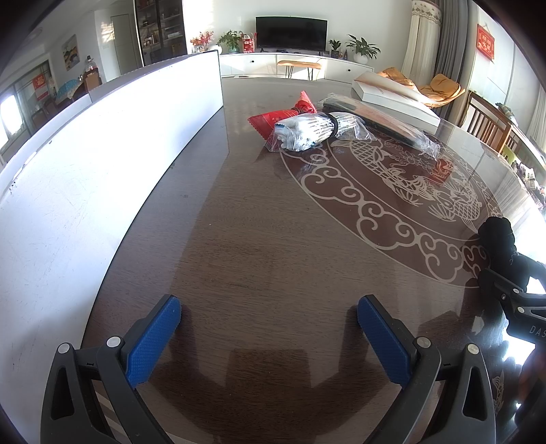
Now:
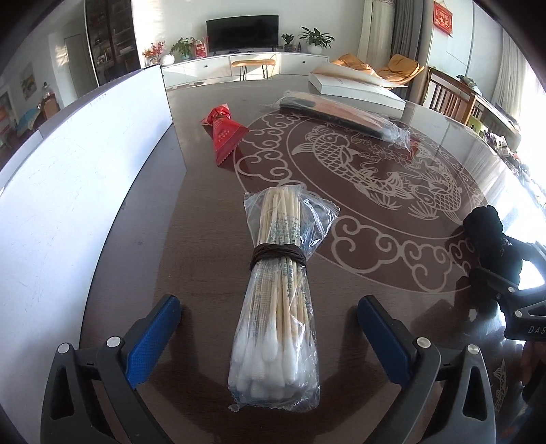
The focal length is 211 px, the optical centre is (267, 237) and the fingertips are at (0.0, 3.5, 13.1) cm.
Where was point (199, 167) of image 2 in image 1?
[241, 149]
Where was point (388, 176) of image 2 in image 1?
[414, 178]
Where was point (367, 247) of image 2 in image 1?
[387, 229]
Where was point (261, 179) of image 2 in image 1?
[301, 161]
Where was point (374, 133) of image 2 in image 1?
[406, 141]
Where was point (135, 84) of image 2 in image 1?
[189, 66]
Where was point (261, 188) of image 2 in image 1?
[300, 168]
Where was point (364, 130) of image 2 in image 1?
[397, 137]
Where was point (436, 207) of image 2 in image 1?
[455, 213]
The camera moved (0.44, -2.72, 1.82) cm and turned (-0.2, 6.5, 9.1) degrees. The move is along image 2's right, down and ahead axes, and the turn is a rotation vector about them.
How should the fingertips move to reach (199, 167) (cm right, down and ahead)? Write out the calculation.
Same point in image 1: (241, 149)
Lens distortion: too large to triangulate
Estimated depth ≈ 19.2 cm
Right of the camera ≈ -6.7 cm
Down from the camera ≈ -6.9 cm
Offset = (right, down, depth) - fingertips = (-6.7, -6.9, 19.2) - (0.0, 3.5, 13.1) = (-6.7, -10.4, 6.1) cm
Is that point where the fingertips would close? no
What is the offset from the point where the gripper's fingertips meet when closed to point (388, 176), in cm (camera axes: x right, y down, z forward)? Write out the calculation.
Same point in image 1: (414, 178)
Lens distortion: too large to triangulate
Estimated depth ≈ 18.6 cm
Right of the camera ≈ 12.6 cm
Down from the camera ≈ -6.4 cm
Offset = (right, down, depth) - fingertips = (12.6, -6.4, 18.6) - (0.0, 3.5, 13.1) = (12.6, -9.9, 5.5) cm
Is that point where the fingertips would close? no
